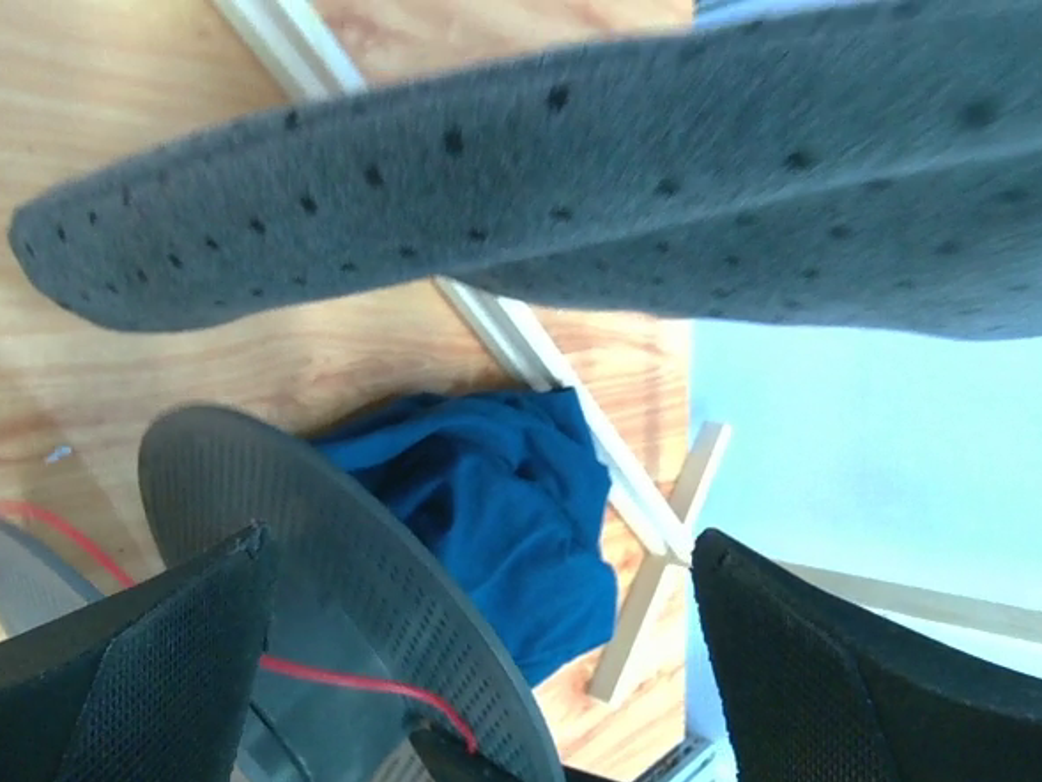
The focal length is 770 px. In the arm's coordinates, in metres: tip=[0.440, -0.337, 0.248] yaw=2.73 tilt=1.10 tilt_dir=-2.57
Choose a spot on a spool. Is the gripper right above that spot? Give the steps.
Spool: at (331, 540)
Where the gripper would land: (62, 454)
Offset right in the image ~ 0.022 m
Offset up in the image ~ -0.016 m
Image right, in the arm's axes = (cos(yaw), sin(yaw)) = (cos(2.73), sin(2.73)) = (-0.916, 0.400)
Image up, in the arm's axes = (-sin(yaw), cos(yaw)) = (-0.400, -0.916)
Move = offset right * image right + offset up * image up = 0.022 * (-0.916, 0.400) + (-0.016) * (-0.400, -0.916) = (-0.014, 0.023) m
Goal = tip + move = (0.440, -0.337) + (-0.014, 0.023) = (0.426, -0.314) m
Distance to move = sqrt((-0.014)**2 + 0.023**2) = 0.027 m
Lined up (within 0.02 m)? 0.027 >= 0.02, so no
